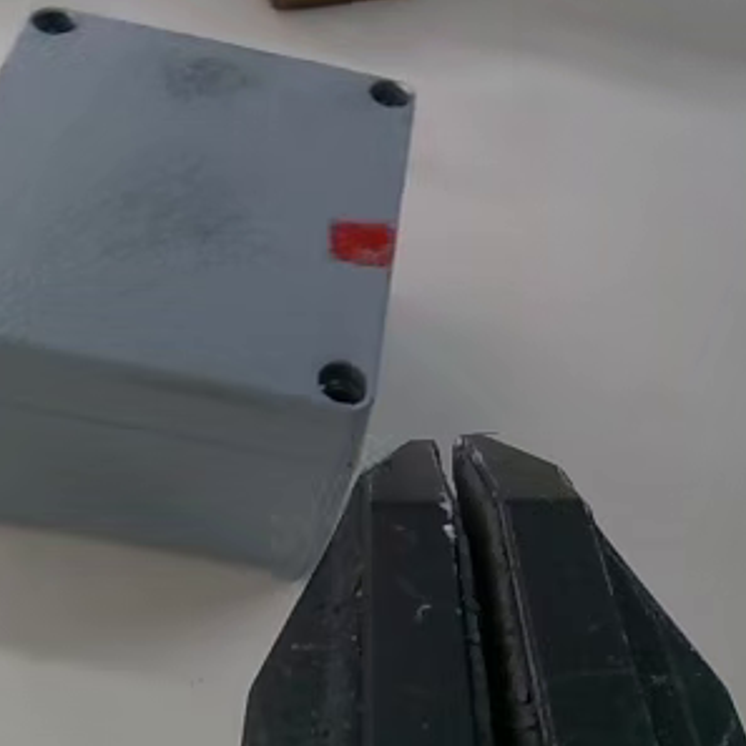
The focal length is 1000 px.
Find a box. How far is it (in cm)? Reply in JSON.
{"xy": [149, 267], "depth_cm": 14.7}
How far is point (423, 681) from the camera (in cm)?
6.2
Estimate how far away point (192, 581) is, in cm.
18.2
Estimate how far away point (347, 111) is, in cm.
17.6
